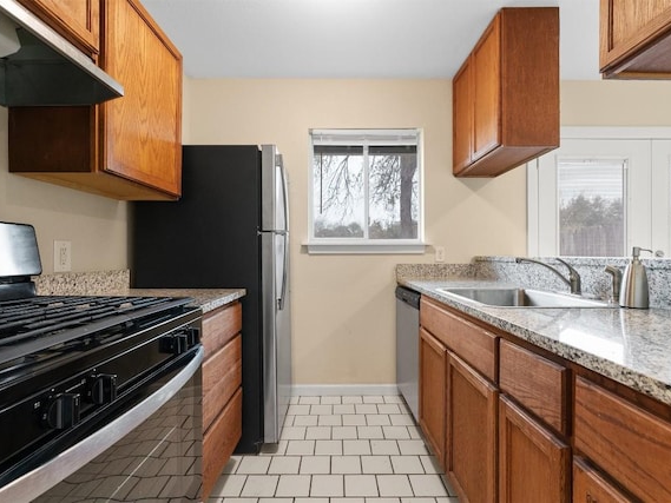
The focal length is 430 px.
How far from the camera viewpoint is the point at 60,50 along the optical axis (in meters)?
1.04

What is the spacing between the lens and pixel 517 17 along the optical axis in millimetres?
2250

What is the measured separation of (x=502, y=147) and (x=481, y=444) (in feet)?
4.98

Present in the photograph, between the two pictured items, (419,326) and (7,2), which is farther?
(419,326)

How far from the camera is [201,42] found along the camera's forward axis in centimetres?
264

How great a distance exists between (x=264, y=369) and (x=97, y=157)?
128 cm

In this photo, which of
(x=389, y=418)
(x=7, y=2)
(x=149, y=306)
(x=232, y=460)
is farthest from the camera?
(x=389, y=418)

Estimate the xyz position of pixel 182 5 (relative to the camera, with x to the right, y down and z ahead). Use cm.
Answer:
(-80, -129, 226)

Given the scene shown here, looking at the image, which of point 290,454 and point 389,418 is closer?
point 290,454

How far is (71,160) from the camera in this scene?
57.3 inches

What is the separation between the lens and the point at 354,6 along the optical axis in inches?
88.3

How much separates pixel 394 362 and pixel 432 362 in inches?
40.3

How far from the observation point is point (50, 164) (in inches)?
57.6

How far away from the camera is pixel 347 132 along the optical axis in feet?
10.5

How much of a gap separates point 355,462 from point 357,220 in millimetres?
1714

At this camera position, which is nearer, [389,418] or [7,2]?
[7,2]

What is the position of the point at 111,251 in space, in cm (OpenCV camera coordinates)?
(-110, 0, 212)

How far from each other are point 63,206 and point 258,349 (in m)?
1.10

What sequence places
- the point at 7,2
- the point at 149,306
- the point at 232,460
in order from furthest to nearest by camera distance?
the point at 232,460 → the point at 149,306 → the point at 7,2

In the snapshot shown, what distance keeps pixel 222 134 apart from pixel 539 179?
2.34 metres

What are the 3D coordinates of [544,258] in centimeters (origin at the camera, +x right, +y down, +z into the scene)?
(104, 4, 214)

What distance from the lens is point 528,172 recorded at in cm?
314

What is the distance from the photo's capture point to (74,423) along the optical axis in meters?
0.73
